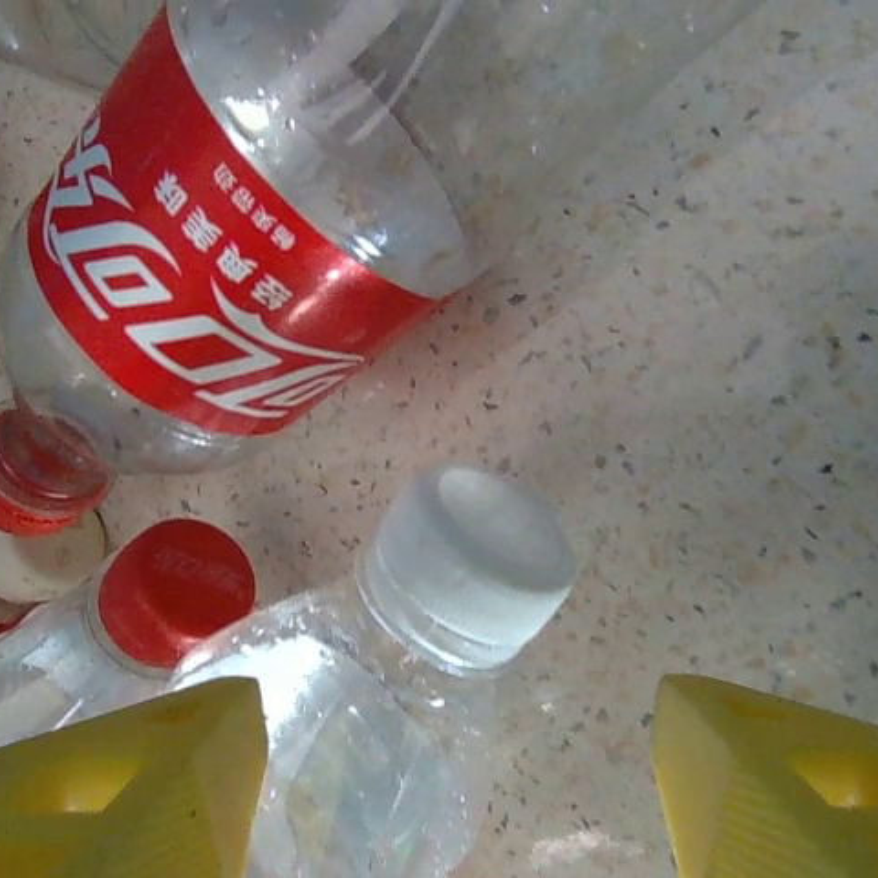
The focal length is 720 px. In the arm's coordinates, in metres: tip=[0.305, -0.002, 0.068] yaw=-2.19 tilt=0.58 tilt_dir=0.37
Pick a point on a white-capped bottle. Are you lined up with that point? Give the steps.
White-capped bottle: at (463, 567)
Spot straight below the gripper: (539, 632)
Error right in the picture ≈ -0.010 m
Error up in the picture ≈ 0.012 m
Picture right, in the arm's axes = (cos(yaw), sin(yaw)) = (cos(-2.19), sin(-2.19)) = (-0.580, -0.814)
Picture up, in the arm's axes = (-sin(yaw), cos(yaw)) = (0.814, -0.580)
Move = error right × picture right + error up × picture up = -0.010 × (-0.580, -0.814) + 0.012 × (0.814, -0.580) = (0.016, 0.001) m
New position = tip + move = (0.305, -0.002) + (0.016, 0.001) = (0.321, -0.001) m
Distance to move = √(0.016² + 0.001²) = 0.016 m
Lined up (within 0.02 m)? 0.016 < 0.02, so yes
